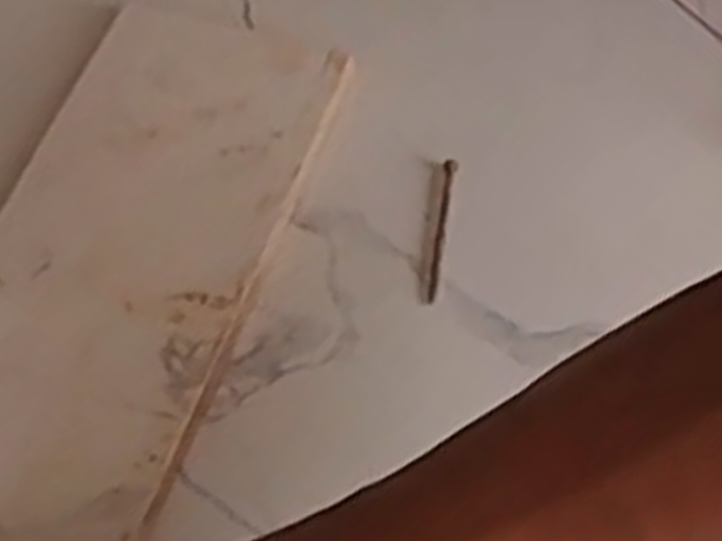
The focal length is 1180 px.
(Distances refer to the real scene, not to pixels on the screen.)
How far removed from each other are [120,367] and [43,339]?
1.09 inches

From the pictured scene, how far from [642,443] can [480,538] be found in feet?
0.142

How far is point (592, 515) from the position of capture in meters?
0.246

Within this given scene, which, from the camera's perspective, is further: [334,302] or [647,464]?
[334,302]

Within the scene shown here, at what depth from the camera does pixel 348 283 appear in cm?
39.9

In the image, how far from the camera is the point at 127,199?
0.412 meters

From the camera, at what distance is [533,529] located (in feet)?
0.829

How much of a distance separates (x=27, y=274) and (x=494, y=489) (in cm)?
20.0

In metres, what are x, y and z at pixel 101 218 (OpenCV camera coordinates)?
(-0.083, -0.017, 0.409)

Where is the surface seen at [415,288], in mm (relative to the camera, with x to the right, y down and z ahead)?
(19, 6, 395)

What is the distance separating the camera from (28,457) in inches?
14.62

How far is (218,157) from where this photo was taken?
0.417 m

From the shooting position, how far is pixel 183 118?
16.85 inches

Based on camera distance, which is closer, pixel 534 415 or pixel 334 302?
pixel 534 415

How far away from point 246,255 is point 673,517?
0.197 metres

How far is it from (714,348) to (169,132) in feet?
0.786

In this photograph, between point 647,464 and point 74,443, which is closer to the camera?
point 647,464

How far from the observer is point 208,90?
0.435m

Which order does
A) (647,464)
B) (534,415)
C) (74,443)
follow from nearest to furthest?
(647,464) < (534,415) < (74,443)

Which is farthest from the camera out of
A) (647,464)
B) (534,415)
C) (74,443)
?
(74,443)

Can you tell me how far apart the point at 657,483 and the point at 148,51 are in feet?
0.909

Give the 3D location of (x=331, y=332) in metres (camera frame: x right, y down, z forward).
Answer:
(-0.008, 0.021, 0.391)

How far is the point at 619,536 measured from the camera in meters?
0.243
